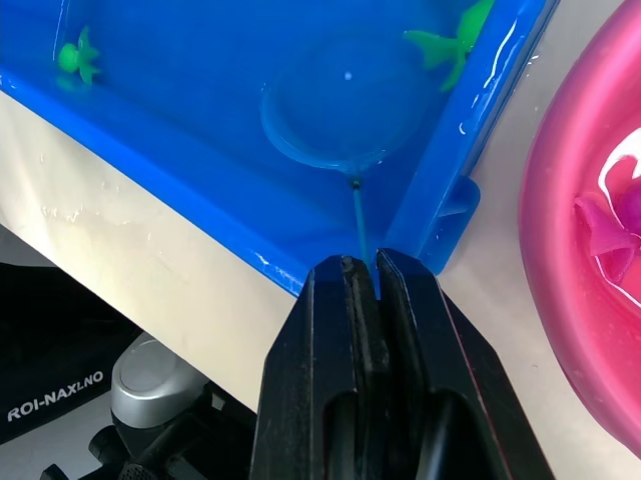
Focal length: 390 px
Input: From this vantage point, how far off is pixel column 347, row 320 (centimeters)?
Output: 6.5 cm.
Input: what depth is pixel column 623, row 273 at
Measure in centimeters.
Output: Looks like 12.4 cm.
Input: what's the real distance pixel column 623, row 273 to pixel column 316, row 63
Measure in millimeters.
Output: About 137 mm, straight-line.
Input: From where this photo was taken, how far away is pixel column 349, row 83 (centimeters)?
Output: Its depth is about 16.0 cm.
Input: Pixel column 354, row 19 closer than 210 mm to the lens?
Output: Yes
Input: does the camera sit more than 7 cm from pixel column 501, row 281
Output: Yes
